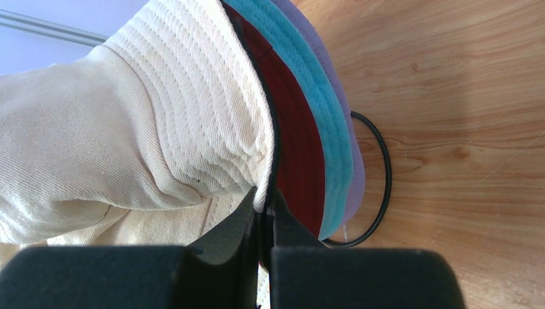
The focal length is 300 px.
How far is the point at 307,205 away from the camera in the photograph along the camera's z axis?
0.15 meters

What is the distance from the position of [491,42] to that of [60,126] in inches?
10.79

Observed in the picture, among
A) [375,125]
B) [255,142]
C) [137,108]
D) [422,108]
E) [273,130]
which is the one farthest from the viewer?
[375,125]

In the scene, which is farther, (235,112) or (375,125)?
(375,125)

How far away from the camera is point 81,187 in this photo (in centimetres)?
16.6

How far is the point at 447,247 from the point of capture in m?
0.21

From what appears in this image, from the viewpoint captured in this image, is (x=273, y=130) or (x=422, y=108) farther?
(x=422, y=108)

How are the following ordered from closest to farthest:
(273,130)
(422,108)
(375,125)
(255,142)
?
(273,130) → (255,142) → (422,108) → (375,125)

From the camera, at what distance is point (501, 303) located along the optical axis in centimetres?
18.4

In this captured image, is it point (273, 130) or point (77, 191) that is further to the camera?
point (77, 191)

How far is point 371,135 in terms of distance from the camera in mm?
285

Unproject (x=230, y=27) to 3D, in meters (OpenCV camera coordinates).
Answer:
(-0.020, -0.062, 0.148)

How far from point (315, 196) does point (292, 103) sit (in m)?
0.05

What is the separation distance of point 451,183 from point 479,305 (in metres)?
0.08

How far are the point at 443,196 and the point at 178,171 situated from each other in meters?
0.19

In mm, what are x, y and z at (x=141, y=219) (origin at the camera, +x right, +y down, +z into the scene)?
(-90, 45, 210)

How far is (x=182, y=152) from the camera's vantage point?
0.17 metres

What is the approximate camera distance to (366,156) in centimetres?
28.9

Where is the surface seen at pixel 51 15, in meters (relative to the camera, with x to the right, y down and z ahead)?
(-0.543, -0.343, 0.752)

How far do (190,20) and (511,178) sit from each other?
0.22 metres

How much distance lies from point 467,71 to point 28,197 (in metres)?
0.28

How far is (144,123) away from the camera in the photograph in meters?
0.18

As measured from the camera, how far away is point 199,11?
6.51 inches
